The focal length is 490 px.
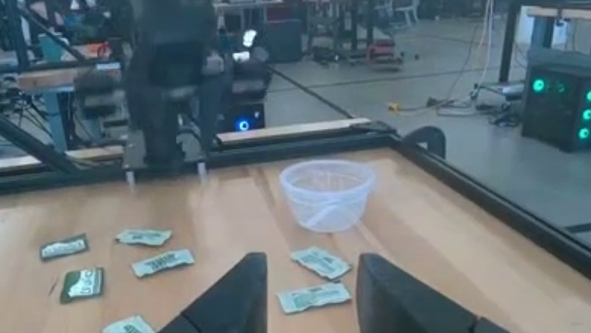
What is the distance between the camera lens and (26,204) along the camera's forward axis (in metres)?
0.661

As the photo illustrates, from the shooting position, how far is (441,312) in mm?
76

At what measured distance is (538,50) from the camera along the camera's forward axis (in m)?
4.042

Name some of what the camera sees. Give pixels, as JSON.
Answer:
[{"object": "clear cup", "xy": [327, 193]}]

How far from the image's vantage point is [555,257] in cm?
48.8

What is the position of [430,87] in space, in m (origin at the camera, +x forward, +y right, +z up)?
(4.784, 1.260, 0.733)

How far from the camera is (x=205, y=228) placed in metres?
0.569

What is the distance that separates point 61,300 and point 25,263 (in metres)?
0.100

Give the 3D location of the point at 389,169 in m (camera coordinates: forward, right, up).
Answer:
(0.738, 0.137, -0.006)

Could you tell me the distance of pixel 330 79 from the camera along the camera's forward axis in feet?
15.991

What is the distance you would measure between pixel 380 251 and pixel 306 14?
4.788m

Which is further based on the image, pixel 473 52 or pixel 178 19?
pixel 473 52

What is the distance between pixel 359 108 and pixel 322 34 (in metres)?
1.346

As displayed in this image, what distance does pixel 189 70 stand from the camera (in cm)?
49.0

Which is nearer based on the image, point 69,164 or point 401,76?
point 69,164

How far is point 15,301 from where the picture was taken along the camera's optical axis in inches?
17.17

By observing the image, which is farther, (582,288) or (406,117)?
(406,117)

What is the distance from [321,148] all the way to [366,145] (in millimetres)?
78
